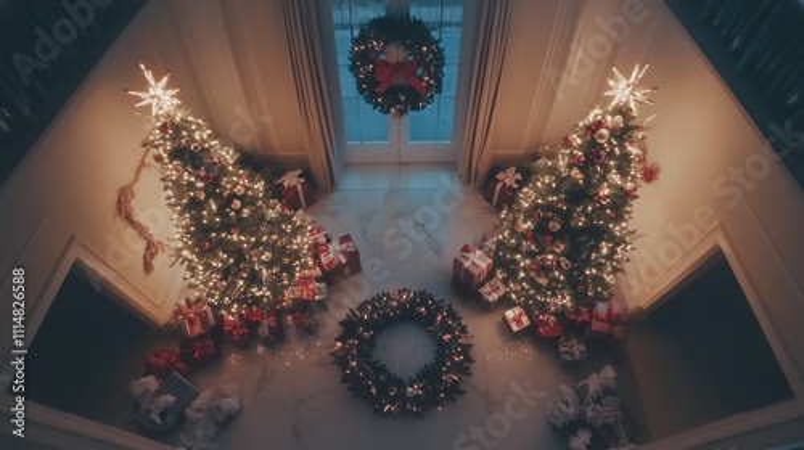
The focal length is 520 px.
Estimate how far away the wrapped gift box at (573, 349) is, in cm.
544.9
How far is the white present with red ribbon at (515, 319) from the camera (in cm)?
567.8
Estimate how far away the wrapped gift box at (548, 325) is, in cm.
556.6
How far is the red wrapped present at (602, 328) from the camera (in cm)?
539.5
